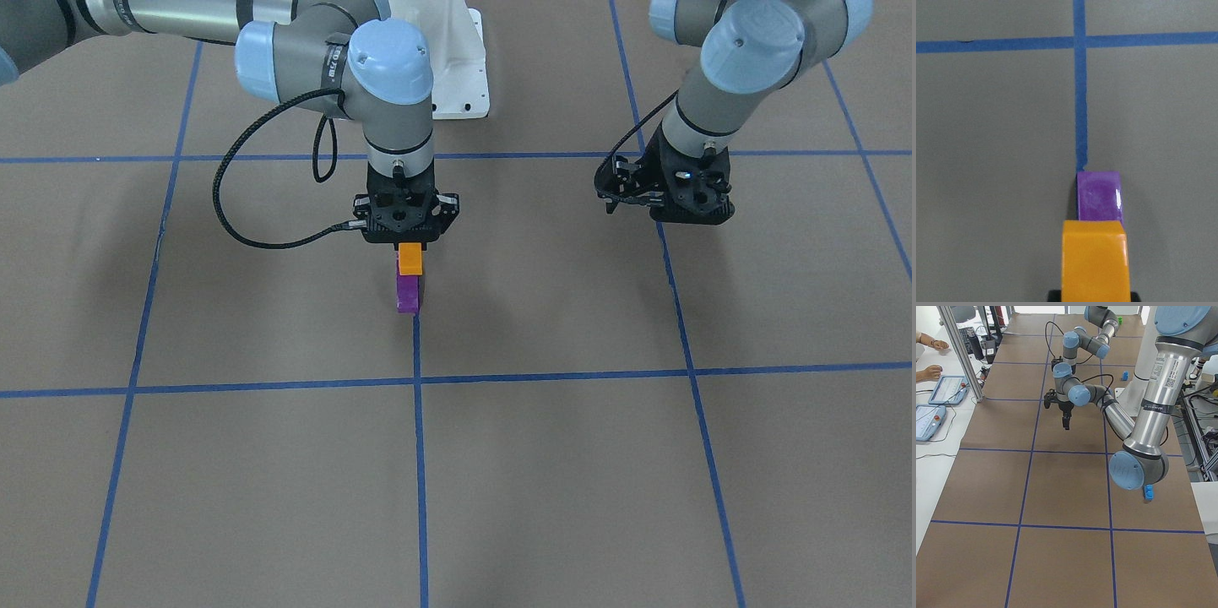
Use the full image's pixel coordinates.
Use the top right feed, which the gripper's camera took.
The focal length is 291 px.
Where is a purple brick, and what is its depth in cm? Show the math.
Pixel: (1099, 195)
Edges: (1076, 197), (1121, 197)
Span in the image = 1121 - 1076 = 45 px
Physical span ~ 3.2 cm
Depth = focal length * physical span / span in the image = 291 * 3.2 / 45 = 20.7 cm
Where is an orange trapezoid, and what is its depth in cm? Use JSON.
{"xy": [1093, 259], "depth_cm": 13.8}
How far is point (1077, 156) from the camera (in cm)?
23.4
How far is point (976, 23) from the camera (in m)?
0.242
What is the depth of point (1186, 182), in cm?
23.1
